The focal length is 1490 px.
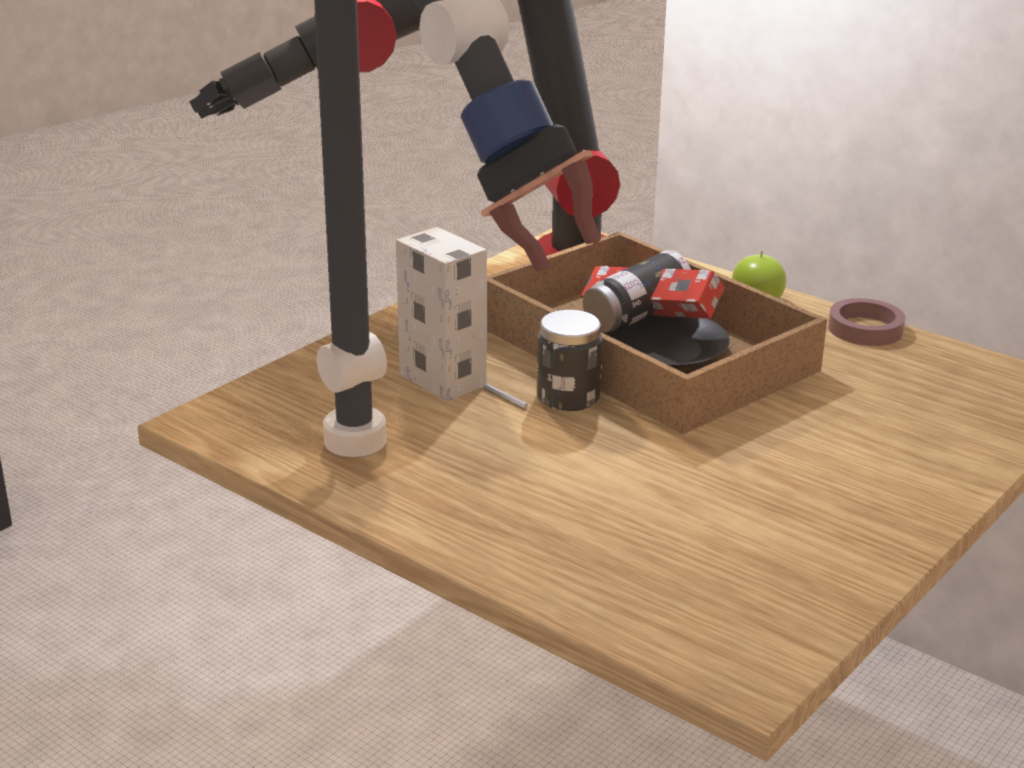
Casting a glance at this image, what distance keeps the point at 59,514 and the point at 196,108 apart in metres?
1.28

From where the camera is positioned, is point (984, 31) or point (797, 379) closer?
point (797, 379)

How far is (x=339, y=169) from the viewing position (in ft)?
5.18

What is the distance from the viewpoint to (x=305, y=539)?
2.89 meters

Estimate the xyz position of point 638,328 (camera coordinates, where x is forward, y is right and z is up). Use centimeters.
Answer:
(201.6, 17.1, 7.5)

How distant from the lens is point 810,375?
1925 millimetres

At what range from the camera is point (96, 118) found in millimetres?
5157

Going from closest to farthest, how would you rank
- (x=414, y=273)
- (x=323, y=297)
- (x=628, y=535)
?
1. (x=628, y=535)
2. (x=414, y=273)
3. (x=323, y=297)

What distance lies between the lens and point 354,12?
1512mm

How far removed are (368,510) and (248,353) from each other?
79.58 inches

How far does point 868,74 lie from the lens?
226.4cm

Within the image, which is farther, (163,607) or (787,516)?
(163,607)

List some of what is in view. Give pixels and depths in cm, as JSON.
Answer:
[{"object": "plate", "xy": [674, 339], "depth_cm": 199.9}]

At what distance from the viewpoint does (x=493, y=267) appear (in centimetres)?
222.4

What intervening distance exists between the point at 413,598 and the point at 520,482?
3.571ft

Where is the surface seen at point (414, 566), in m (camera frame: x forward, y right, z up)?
(1.551, -0.102, -0.190)

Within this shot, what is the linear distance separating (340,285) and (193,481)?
1.54m

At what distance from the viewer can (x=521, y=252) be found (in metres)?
2.27
